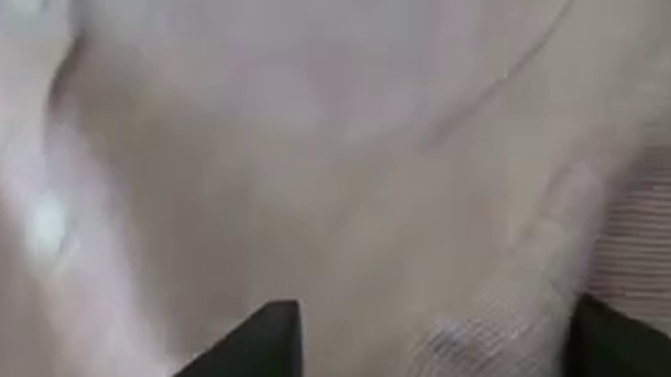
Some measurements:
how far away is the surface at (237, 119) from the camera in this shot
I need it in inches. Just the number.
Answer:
7.7
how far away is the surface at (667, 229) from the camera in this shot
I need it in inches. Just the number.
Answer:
4.5
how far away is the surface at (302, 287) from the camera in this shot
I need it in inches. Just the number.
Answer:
6.6
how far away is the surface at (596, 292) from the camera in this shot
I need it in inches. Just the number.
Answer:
4.4
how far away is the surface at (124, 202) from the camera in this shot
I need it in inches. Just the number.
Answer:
7.7
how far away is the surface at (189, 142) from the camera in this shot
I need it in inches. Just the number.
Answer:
7.9
